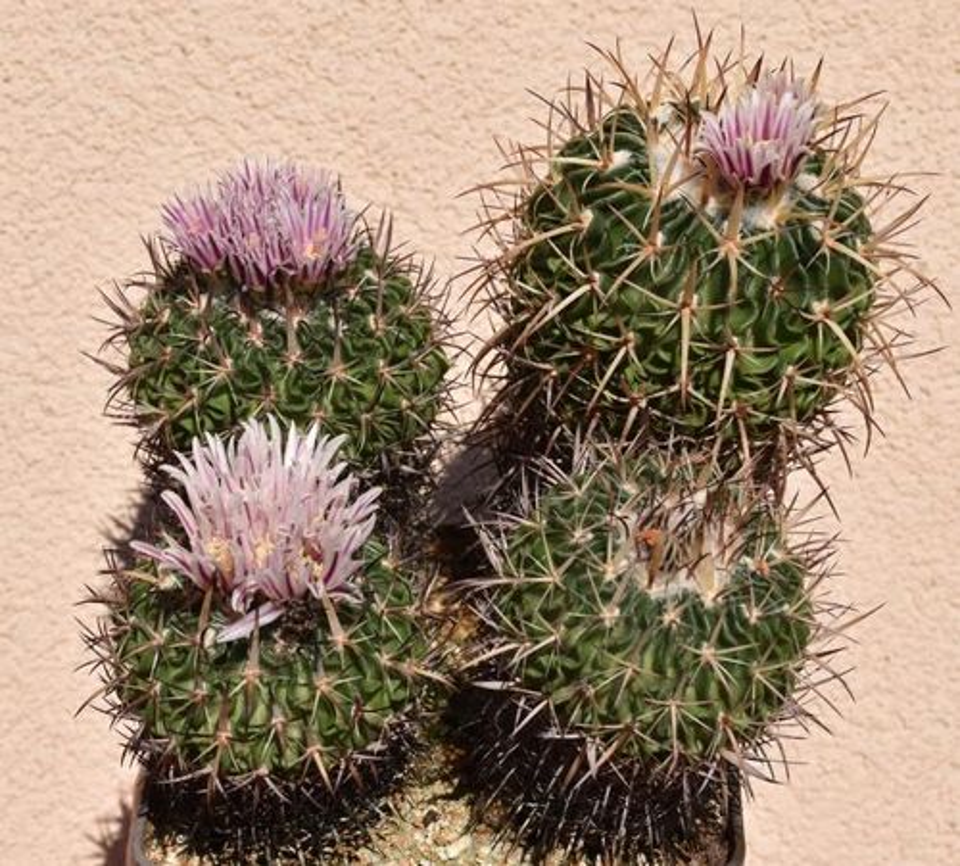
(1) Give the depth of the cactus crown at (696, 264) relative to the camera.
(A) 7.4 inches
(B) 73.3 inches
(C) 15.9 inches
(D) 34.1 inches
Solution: C
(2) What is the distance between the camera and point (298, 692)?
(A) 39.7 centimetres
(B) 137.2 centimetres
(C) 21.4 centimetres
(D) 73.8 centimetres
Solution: A
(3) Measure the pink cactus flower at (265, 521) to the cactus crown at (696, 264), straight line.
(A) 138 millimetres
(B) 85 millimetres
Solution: B
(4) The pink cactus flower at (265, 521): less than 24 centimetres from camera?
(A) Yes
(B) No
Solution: B
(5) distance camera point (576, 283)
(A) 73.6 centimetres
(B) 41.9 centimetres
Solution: B
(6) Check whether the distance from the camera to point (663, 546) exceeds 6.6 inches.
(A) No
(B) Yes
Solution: B
